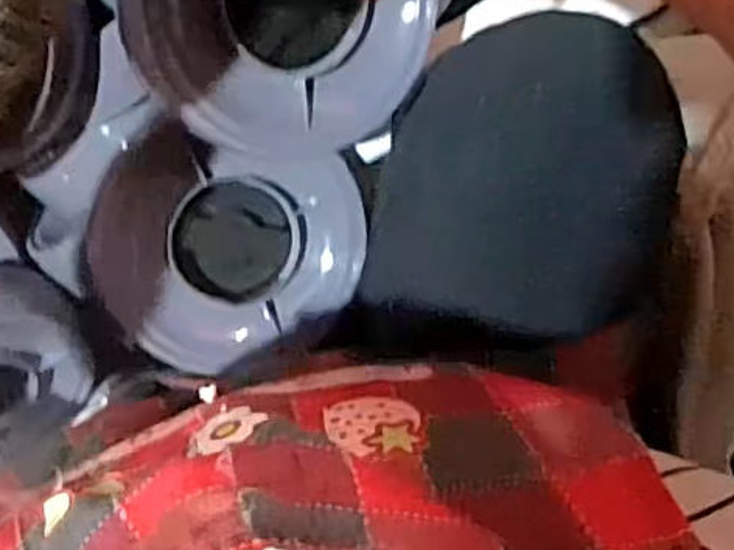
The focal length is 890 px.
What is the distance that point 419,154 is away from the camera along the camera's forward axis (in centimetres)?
42.2

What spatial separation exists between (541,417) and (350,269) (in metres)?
0.22

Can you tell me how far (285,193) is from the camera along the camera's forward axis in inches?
19.66

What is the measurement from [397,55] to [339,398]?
20.5 cm

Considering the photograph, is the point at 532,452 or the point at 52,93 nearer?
the point at 532,452

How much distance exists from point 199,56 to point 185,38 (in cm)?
1.2

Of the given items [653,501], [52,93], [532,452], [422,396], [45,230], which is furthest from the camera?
[45,230]

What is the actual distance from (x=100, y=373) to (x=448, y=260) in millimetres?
308

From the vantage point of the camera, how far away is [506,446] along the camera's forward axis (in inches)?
11.73

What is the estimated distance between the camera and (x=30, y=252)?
56.6 centimetres

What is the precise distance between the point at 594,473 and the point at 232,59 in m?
0.26

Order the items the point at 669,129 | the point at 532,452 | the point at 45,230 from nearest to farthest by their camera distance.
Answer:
the point at 532,452, the point at 669,129, the point at 45,230

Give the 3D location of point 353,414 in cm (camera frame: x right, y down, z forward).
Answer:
(-0.5, 4.9, 31.6)

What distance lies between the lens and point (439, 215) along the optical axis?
409 millimetres

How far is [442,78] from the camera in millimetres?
424

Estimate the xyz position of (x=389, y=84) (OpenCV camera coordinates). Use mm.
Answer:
(12, -98, 461)

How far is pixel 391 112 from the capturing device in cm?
46.6

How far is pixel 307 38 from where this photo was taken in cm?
45.6

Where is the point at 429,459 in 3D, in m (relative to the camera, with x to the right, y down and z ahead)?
(0.021, 0.061, 0.295)

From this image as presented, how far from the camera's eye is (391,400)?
32.3cm

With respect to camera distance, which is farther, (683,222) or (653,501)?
(683,222)

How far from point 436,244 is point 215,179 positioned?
14.4 cm

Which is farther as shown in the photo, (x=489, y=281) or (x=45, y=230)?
(x=45, y=230)
